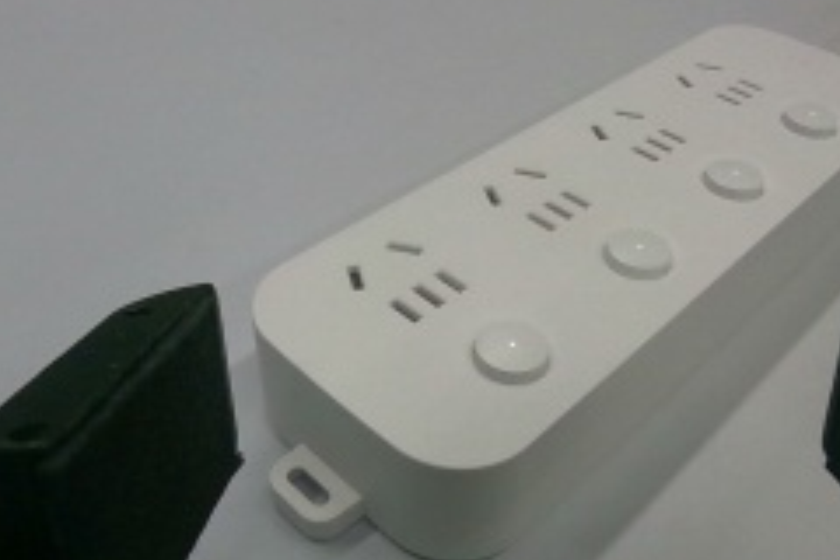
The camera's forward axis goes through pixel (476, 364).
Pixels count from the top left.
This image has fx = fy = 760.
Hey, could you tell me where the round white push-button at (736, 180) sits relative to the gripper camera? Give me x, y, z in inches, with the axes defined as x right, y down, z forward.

(2.5, -1.8, 7.4)

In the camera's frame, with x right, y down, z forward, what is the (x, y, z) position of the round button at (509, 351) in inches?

(0.2, -0.1, 5.7)

